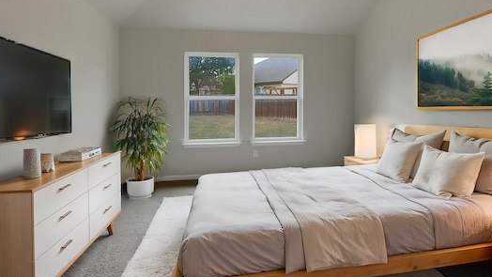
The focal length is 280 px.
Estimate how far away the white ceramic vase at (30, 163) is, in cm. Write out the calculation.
Edges: (32, 148), (32, 179)
Actual size ~ 20.6 cm
Size in pixels = 179 - 148 = 31 px
Distance = focal length * actual size / size in pixels = 280 * 20.6 / 31 = 186.1 cm
